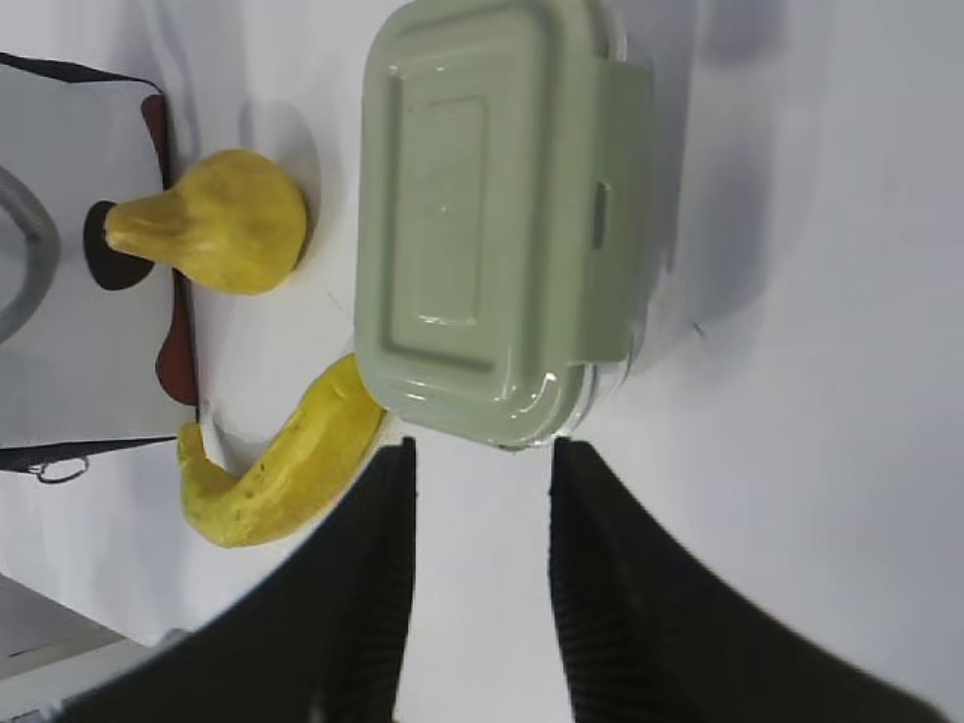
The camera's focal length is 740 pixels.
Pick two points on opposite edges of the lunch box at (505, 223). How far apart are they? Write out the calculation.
Real span ≈ 10.2 cm
Edge pixels: (359, 222), (653, 226)
Span in the image = √((653 − 359)² + (226 − 222)²) = 294 px
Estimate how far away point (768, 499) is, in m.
0.230
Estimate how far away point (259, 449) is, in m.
0.431
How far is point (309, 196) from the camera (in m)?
0.387
